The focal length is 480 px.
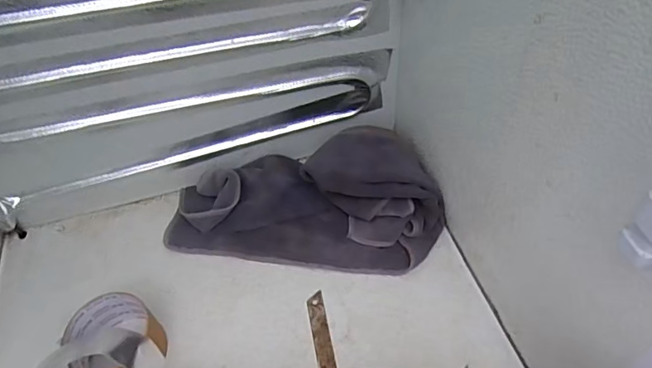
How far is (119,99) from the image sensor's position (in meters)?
0.52

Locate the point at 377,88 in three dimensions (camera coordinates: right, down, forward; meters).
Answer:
(0.064, -0.119, 0.599)

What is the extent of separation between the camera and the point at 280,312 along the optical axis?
0.52 meters

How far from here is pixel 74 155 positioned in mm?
549

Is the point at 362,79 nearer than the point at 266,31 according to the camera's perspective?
No

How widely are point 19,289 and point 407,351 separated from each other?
1.457 feet

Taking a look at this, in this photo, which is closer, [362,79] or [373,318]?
[373,318]

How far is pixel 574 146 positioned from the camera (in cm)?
32.0

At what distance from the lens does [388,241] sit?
55.6 centimetres

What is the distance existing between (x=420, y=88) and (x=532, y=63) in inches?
8.57

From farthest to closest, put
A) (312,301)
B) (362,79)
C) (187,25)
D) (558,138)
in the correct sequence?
(362,79) > (312,301) > (187,25) > (558,138)

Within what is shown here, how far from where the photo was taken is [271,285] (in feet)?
1.78

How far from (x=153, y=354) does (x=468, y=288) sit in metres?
0.33

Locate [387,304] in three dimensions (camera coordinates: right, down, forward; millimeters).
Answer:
(67, 130, 521)

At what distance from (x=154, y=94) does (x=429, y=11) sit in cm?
30.1

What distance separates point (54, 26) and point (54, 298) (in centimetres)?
30.0

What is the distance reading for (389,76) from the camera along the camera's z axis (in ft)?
2.00

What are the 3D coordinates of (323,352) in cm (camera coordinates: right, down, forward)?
(-0.3, 17.0, 48.9)

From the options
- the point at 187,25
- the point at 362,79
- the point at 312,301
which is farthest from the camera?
the point at 362,79

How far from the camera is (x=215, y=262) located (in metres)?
0.57

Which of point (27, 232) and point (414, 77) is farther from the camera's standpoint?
point (27, 232)

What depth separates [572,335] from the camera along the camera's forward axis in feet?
1.24

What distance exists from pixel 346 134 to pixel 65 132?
30.5 cm
